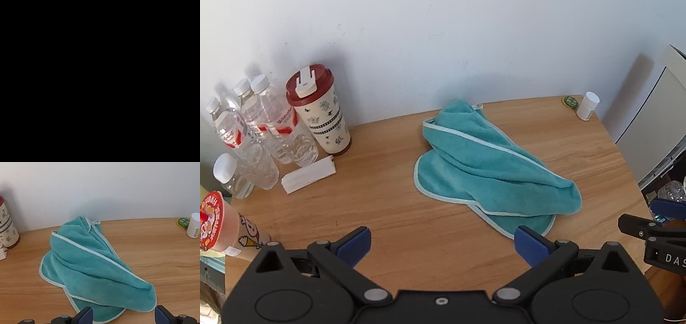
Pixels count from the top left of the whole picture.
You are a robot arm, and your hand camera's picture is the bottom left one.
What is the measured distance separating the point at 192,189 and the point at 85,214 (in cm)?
33.6

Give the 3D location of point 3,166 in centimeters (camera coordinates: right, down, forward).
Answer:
(-28.3, -23.1, 39.9)

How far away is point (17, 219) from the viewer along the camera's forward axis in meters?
0.549

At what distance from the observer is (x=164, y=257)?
41.8 centimetres

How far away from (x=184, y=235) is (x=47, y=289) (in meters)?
0.410

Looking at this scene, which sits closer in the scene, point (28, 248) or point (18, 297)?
point (18, 297)

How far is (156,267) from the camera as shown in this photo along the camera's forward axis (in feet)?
1.323

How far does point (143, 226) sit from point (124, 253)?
0.384ft

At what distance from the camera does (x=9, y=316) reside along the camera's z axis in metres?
0.374

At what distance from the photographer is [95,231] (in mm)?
503

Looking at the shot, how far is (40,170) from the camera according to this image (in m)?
0.423

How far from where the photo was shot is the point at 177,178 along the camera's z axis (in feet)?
1.379

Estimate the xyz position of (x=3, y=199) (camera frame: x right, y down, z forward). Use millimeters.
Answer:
(-298, -142, 453)

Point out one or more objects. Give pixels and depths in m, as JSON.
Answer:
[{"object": "green cap", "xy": [183, 222], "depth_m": 0.483}, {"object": "white pill bottle", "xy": [195, 225], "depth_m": 0.419}]

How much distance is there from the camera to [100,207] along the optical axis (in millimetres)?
514

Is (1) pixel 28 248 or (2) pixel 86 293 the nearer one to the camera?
(2) pixel 86 293

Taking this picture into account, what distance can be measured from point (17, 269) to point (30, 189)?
0.238m

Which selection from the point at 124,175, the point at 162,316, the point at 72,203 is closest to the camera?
the point at 162,316
